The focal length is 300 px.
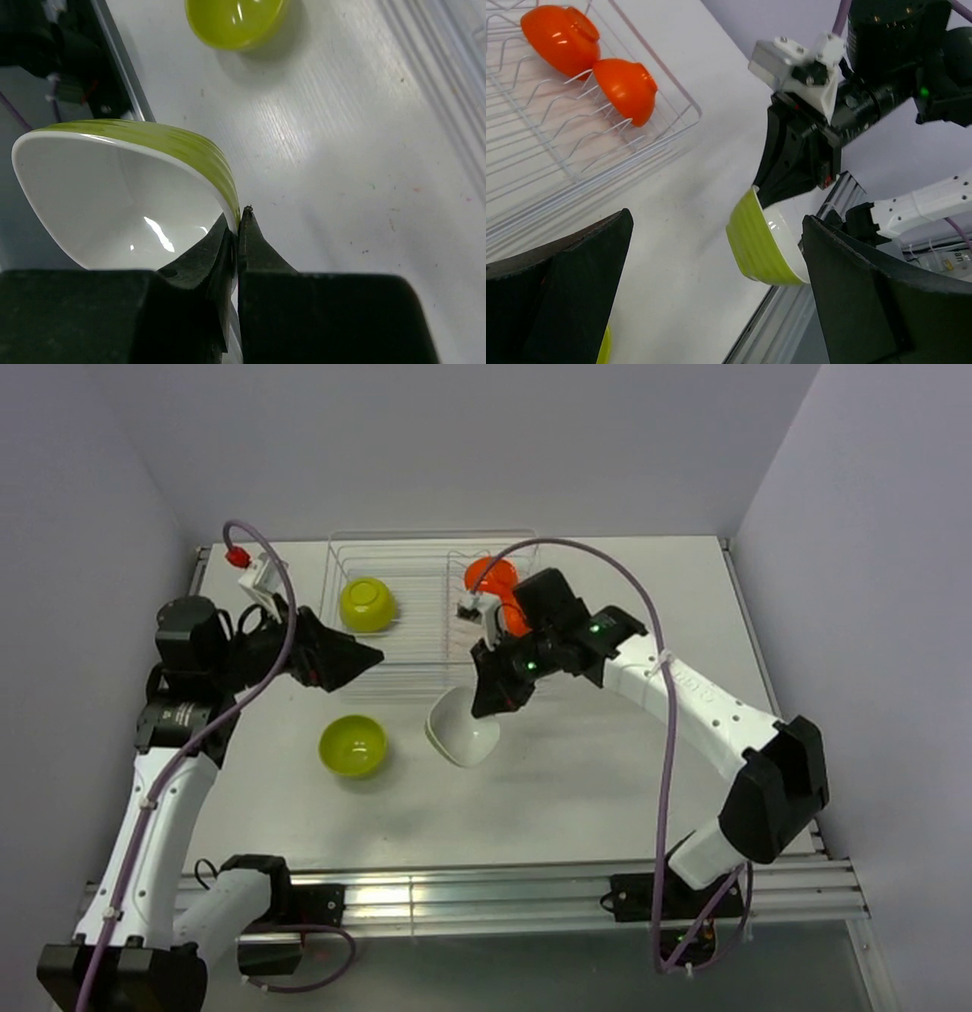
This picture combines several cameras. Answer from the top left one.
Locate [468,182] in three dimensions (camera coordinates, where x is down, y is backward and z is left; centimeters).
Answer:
(0.2, -26.1, -19.4)

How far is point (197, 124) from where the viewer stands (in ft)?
1.24

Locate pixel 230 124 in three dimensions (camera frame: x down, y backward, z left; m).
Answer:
(-0.067, -0.358, 0.022)

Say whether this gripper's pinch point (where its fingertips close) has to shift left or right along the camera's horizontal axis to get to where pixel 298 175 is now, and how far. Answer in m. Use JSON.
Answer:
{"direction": "right", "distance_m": 0.059}

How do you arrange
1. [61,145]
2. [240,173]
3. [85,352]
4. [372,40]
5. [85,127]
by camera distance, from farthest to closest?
[240,173], [372,40], [61,145], [85,127], [85,352]

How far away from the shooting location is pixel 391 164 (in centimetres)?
28.6

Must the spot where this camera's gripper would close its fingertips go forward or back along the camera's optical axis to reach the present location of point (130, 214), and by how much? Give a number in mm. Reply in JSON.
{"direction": "forward", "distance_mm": 30}

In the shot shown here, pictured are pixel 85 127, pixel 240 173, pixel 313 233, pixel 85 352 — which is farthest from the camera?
pixel 240 173

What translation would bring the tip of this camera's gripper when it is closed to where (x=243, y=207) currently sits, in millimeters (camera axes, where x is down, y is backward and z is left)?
(14, -212, 1)

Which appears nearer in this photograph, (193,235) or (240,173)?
(193,235)

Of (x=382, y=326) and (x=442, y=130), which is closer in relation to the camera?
(x=382, y=326)

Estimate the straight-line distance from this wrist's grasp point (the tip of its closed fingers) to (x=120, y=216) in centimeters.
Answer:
7.6

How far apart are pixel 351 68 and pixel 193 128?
19.8 cm

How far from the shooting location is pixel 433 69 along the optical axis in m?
0.27

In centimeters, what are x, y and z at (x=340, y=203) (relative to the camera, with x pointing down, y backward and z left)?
(2.4, -31.1, -9.5)

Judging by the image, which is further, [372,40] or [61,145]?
[372,40]

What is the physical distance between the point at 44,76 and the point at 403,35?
41.6 cm

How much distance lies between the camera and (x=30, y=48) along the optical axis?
332mm

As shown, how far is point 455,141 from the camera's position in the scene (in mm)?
262

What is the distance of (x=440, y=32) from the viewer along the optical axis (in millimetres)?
260

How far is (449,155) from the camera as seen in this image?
266 mm

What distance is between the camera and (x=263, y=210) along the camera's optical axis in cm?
35.0

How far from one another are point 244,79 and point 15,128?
462 mm

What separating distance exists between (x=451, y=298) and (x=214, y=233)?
0.28m

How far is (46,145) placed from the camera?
0.422 feet

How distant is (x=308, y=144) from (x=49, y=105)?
0.44 m

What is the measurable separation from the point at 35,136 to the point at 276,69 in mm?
263
